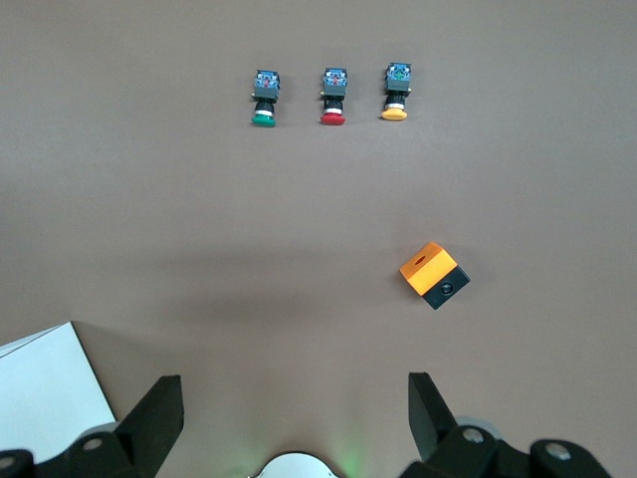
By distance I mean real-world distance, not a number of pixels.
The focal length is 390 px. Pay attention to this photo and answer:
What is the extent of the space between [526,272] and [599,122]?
261 mm

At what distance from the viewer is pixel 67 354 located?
25.48 inches

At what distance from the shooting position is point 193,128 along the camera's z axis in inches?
24.67

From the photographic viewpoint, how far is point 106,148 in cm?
63.7

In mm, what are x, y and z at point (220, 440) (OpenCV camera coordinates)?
(-188, 375, 717)

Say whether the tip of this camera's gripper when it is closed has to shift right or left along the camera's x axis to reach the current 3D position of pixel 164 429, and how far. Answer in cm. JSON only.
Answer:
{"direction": "left", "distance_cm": 4.3}

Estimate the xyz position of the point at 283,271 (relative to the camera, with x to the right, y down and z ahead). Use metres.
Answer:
(-0.064, 0.053, 0.660)

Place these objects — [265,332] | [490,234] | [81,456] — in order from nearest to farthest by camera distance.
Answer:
[81,456] < [490,234] < [265,332]

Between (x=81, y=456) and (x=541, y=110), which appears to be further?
(x=541, y=110)

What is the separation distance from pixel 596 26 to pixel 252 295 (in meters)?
0.69

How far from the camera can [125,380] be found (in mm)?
702

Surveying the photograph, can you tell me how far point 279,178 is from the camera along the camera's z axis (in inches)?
24.99

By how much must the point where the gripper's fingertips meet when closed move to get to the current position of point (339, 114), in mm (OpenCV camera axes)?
(40, -254, 427)

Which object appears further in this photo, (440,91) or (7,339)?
(7,339)

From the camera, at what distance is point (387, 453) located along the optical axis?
70.9 centimetres

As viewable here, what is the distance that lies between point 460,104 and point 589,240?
31.3 centimetres

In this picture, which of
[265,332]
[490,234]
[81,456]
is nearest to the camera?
[81,456]

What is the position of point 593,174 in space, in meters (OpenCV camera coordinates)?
(0.440, -0.106, 0.615)

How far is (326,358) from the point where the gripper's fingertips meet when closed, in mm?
540

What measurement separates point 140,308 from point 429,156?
55.9cm

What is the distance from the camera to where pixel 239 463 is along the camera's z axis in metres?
0.72

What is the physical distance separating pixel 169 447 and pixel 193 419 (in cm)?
65.9

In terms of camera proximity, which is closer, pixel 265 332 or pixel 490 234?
pixel 490 234

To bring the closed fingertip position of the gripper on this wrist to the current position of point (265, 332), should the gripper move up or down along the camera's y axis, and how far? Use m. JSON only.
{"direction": "down", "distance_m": 0.101}

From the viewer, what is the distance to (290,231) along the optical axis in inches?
25.52

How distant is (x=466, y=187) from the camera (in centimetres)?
62.7

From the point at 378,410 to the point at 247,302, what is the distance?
1.012 feet
